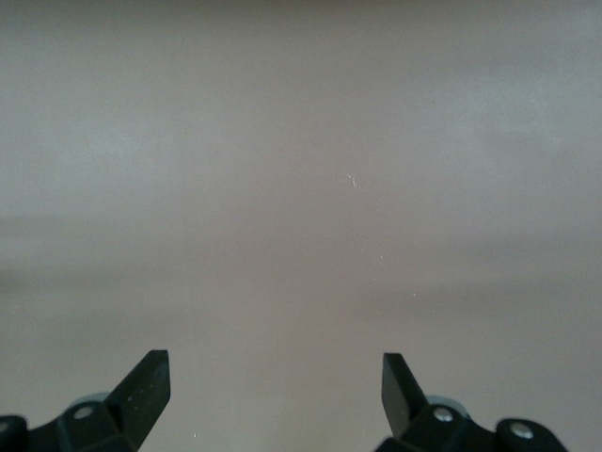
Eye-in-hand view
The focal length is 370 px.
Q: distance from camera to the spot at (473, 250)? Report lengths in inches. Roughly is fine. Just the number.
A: 22
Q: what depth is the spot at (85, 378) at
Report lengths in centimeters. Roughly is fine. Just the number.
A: 58
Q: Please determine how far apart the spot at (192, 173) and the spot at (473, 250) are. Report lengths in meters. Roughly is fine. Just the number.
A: 0.44
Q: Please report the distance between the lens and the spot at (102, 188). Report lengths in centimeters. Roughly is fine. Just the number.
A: 55
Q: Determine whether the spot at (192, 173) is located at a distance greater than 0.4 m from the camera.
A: yes
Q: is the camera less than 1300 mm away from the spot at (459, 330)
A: yes
